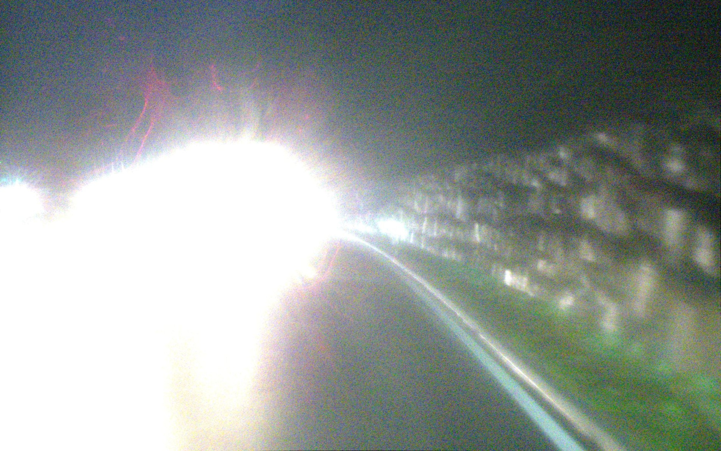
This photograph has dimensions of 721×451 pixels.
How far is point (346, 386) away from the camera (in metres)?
10.9

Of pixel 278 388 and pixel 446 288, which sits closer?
pixel 278 388

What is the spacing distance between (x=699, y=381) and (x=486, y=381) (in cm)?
228

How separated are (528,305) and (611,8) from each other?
1806cm

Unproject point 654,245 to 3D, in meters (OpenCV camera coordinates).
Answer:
(2.68, 0.22, 11.66)

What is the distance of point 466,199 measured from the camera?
30.3m

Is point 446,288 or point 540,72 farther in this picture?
point 540,72

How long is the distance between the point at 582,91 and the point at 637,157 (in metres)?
24.7

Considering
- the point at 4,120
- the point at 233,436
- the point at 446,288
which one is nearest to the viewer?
the point at 233,436

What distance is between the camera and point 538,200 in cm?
1912

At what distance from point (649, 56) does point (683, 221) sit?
1859 centimetres

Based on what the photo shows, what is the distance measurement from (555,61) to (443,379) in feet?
91.7

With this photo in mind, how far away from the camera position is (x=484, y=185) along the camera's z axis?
2721 cm

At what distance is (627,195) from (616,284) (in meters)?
0.91

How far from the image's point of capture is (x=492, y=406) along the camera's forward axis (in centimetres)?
993

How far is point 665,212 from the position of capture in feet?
36.8

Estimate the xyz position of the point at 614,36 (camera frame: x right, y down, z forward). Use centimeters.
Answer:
(622, -444, 3126)

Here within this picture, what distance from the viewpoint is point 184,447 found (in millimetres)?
8081

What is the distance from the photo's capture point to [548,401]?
10.1m

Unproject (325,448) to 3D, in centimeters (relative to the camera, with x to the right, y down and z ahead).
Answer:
(-21, 142, 813)

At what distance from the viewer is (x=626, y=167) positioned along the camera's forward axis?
13.4 meters

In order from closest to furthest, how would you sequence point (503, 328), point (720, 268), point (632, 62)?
point (720, 268), point (503, 328), point (632, 62)

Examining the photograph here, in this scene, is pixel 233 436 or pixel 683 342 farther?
pixel 683 342
